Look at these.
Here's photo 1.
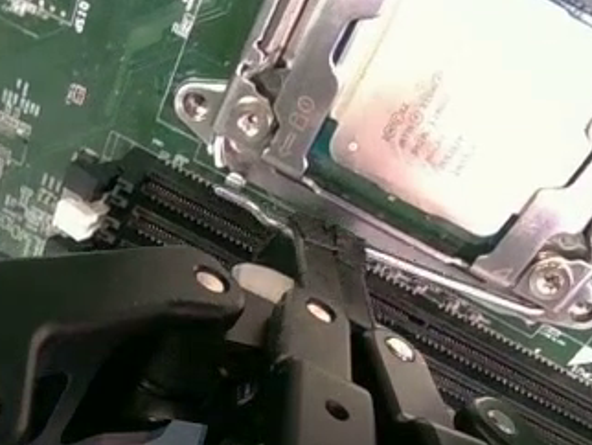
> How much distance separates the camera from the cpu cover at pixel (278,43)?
~14.1 cm
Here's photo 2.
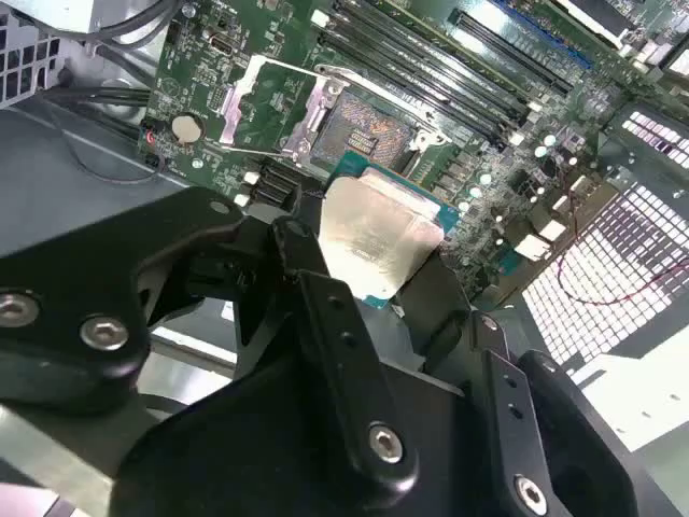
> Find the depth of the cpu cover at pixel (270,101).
~29.2 cm
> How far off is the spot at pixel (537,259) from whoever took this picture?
~32.6 cm
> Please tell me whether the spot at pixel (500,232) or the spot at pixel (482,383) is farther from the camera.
the spot at pixel (500,232)
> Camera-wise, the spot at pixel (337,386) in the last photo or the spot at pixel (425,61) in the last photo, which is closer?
the spot at pixel (337,386) in the last photo
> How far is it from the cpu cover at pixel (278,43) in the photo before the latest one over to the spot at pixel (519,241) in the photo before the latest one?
~6.1 cm
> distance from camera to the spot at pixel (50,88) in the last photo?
~28.9 cm
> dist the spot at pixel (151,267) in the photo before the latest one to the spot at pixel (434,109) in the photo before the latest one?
~6.3 cm
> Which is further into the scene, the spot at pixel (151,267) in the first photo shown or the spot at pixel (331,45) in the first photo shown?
the spot at pixel (331,45) in the first photo shown
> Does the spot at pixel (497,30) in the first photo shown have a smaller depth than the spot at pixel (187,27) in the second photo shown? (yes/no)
yes
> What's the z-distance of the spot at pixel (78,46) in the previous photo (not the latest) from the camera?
~15.6 cm
